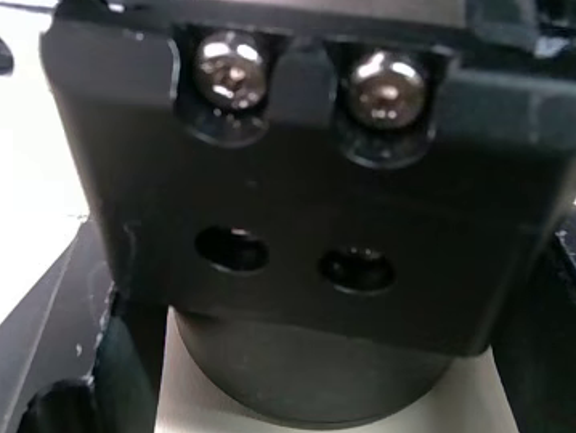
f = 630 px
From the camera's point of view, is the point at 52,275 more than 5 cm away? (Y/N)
Y

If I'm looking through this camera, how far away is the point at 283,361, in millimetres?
76 mm

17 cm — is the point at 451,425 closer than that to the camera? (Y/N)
Y

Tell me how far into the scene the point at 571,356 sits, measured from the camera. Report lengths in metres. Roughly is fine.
0.07 m

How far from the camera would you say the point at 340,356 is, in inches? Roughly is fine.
3 in

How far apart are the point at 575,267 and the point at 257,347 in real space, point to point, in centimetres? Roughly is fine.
4 cm

